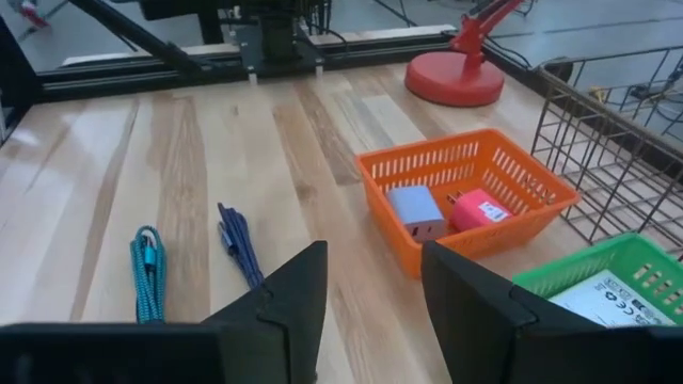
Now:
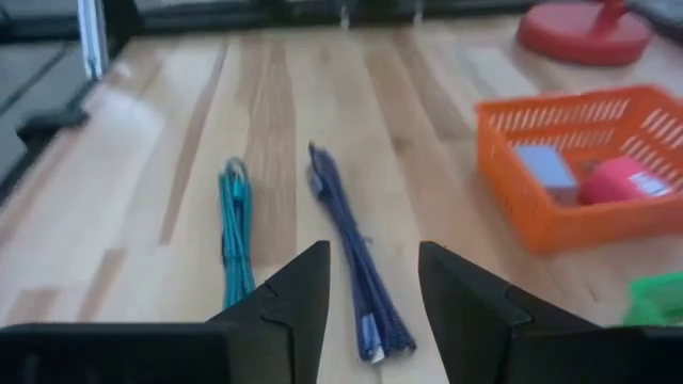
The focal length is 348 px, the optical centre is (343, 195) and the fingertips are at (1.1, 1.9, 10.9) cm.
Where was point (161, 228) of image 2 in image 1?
[74, 300]
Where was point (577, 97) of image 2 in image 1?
[438, 143]
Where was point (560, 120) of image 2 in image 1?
[427, 162]
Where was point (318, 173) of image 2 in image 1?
[227, 229]
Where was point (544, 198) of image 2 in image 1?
[407, 236]
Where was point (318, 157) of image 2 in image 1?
[227, 213]
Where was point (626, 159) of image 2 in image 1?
[481, 190]
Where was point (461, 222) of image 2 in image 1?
[356, 260]
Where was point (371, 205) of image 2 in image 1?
[278, 254]
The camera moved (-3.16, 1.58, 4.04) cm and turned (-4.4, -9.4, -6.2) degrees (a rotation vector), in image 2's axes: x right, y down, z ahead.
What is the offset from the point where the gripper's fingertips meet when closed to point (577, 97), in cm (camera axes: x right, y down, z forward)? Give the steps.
Same point in image 1: (438, 143)
Lens distortion: small
Without the rotation = (438, 143) rotated by (4.4, 9.4, 6.2) degrees = (512, 126)
Parallax in x = 512 - 577 = -65 px
Pixels from centre = 512 - 343 = 169 px
Depth = (focal length * move right - pixels from centre * move ahead) / parallax = (348 * (-3.16) - 169 * 4.04) / (-65) = (-1099.68 - 682.76) / (-65) = -1782.44 / (-65) = 27.4 cm
Right of the camera ≈ 18.7 cm
Down from the camera ≈ -7.8 cm
Offset = (right, down, depth) - fingertips = (18.7, -7.8, 27.4) - (1.1, 1.9, 10.9) = (17.6, -9.7, 16.5) cm
If I closed now, would that point be between the fingertips? no
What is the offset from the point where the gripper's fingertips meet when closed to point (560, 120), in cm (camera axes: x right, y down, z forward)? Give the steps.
Same point in image 1: (427, 162)
Lens distortion: small
Without the rotation = (427, 162) rotated by (4.4, 9.4, 6.2) degrees = (496, 145)
Parallax in x = 496 - 560 = -64 px
Pixels from centre = 496 - 343 = 153 px
Depth = (focal length * move right - pixels from centre * move ahead) / parallax = (348 * (-3.16) - 153 * 4.04) / (-64) = (-1099.68 - 618.12) / (-64) = -1717.8 / (-64) = 26.8 cm
Right of the camera ≈ 16.9 cm
Down from the camera ≈ -5.9 cm
Offset = (right, down, depth) - fingertips = (16.9, -5.9, 26.8) - (1.1, 1.9, 10.9) = (15.8, -7.8, 15.9) cm
If I closed now, would that point be between the fingertips? no
